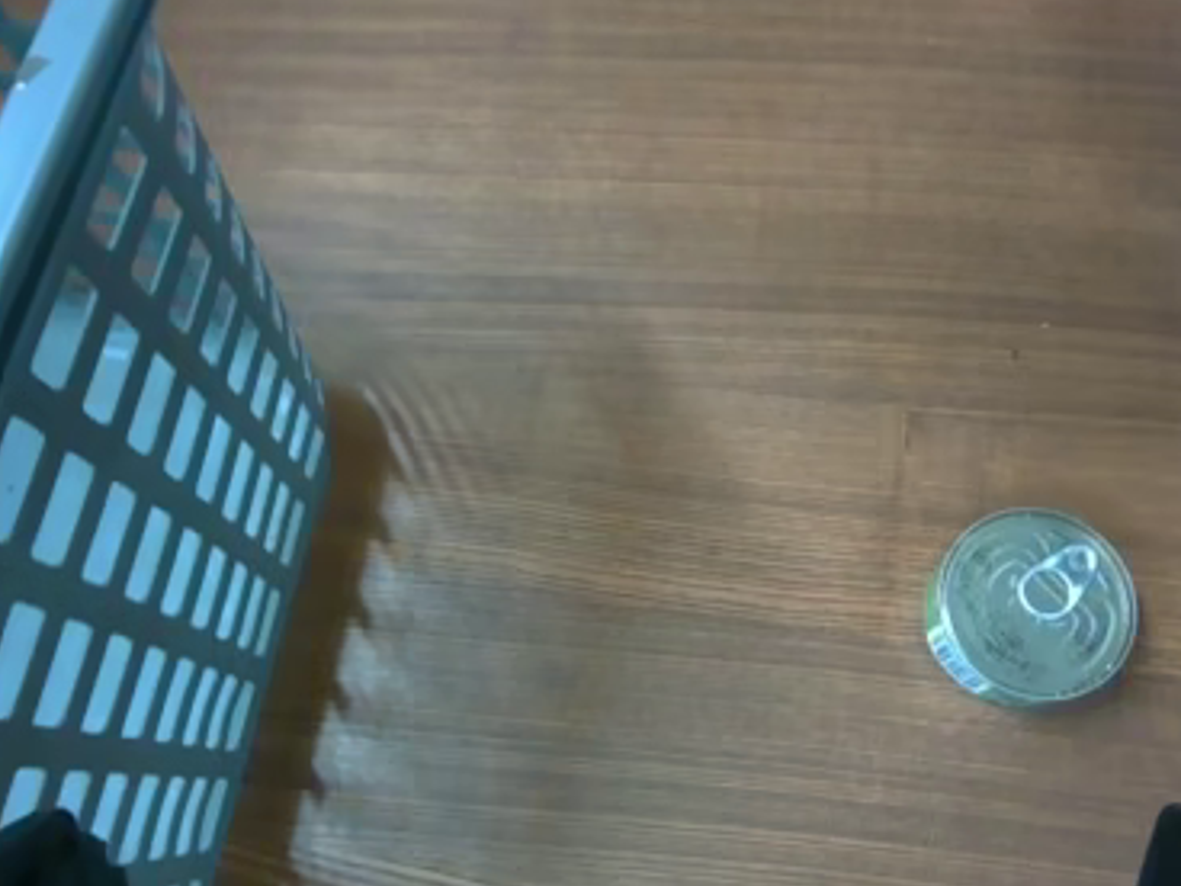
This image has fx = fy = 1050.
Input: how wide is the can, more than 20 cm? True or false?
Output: false
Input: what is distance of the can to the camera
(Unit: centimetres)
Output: approx. 40.3 cm
